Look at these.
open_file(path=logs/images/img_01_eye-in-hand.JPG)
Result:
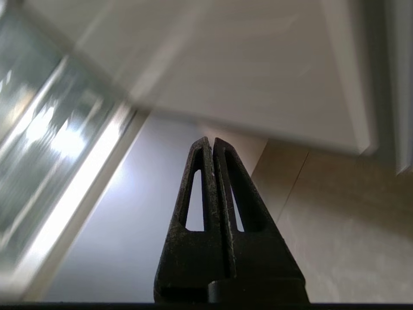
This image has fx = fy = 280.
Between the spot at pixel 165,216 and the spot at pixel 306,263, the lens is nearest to the spot at pixel 165,216.
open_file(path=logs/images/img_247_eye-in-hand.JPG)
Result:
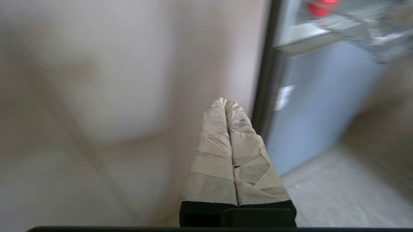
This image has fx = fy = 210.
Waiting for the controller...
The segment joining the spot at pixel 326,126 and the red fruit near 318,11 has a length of 57.9 centimetres.
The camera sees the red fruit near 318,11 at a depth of 56.5 centimetres.
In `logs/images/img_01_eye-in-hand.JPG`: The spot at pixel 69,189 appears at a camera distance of 66.2 centimetres.
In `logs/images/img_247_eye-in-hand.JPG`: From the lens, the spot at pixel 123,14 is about 37.0 centimetres away.
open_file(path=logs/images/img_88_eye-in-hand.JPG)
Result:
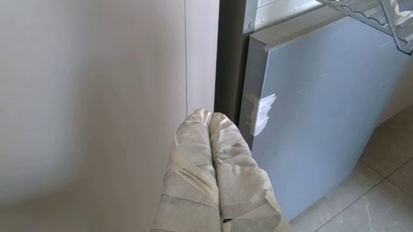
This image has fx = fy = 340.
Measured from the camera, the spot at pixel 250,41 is 59.4 centimetres away.
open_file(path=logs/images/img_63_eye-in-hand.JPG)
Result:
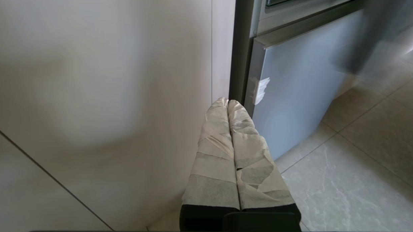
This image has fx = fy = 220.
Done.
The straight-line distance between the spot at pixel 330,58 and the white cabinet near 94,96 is 76.1 centimetres.
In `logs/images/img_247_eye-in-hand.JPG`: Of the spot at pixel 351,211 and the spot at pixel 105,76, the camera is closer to the spot at pixel 105,76.
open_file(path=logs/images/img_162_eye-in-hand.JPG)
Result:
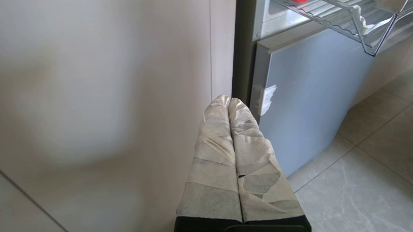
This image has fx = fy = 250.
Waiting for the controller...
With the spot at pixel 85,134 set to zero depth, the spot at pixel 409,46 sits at 90.8 centimetres.
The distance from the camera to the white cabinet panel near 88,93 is 42.8 centimetres.
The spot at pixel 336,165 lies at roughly 122.9 centimetres from the camera.
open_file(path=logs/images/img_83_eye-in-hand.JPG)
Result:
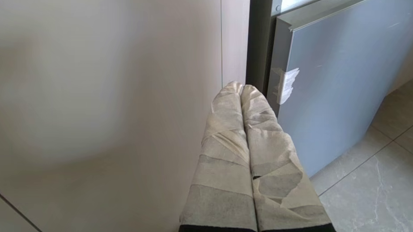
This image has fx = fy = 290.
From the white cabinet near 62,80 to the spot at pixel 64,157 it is 15.2 centimetres.
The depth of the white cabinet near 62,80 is 42.1 centimetres.
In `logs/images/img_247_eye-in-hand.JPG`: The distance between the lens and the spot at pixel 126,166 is 62.4 centimetres.
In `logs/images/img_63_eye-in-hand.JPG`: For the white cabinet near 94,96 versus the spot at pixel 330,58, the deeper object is the spot at pixel 330,58.
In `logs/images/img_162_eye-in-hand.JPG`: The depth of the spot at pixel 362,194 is 112.1 centimetres.
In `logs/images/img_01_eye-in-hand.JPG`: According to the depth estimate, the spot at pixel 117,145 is 72.8 centimetres from the camera.
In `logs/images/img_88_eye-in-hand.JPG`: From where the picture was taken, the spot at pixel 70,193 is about 55.0 centimetres away.
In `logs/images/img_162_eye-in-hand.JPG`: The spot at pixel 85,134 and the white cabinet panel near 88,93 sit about 9.1 centimetres from each other.
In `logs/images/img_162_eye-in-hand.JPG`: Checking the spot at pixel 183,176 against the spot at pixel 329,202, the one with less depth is the spot at pixel 183,176.
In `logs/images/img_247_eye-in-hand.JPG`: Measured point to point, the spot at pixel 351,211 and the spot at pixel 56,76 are 129.7 centimetres apart.
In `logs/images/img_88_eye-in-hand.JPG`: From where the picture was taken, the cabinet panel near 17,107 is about 41.2 centimetres away.
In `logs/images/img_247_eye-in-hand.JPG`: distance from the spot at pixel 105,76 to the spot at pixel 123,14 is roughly 12.5 centimetres
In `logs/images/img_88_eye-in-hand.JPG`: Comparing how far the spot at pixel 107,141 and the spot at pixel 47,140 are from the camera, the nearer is the spot at pixel 47,140.
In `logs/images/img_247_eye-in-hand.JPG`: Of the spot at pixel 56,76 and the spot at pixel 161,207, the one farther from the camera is the spot at pixel 161,207.
